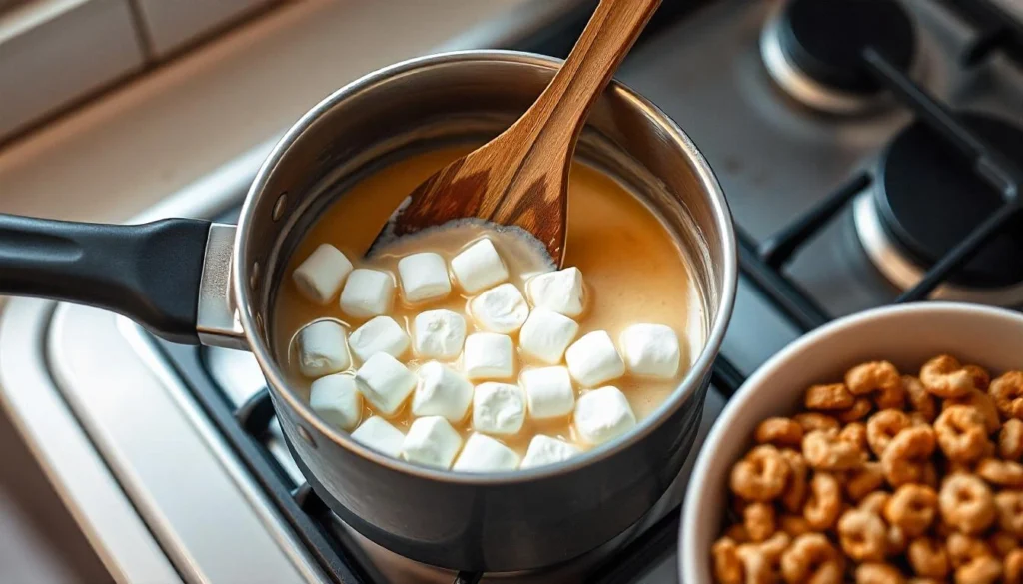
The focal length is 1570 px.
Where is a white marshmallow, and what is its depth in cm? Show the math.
Location: (485, 456)
Edges: (459, 455), (517, 457)
Apparent span = sqrt((517 - 459)^2 + (457 - 455)^2) = 58 px
Real span ≈ 2.0 cm
Distance from the camera = focal length * real span / apparent span = 1570 * 2.0 / 58 = 54.1 cm
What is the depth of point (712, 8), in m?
0.690
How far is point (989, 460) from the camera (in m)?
0.475
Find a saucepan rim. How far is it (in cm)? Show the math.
Location: (509, 475)
Edges: (235, 263), (733, 288)
Apparent span = sqrt((733 - 235)^2 + (288 - 263)^2) = 499 px
Real span ≈ 15.5 cm
Distance from the camera = focal length * real span / apparent span = 1570 * 15.5 / 499 = 48.8 cm
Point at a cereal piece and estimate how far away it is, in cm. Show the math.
Location: (829, 451)
Edges: (803, 443), (862, 461)
Apparent span = sqrt((862 - 803)^2 + (461 - 443)^2) = 62 px
Real span ≈ 1.9 cm
Distance from the camera = focal length * real span / apparent span = 1570 * 1.9 / 62 = 48.1 cm
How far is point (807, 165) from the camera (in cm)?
64.6
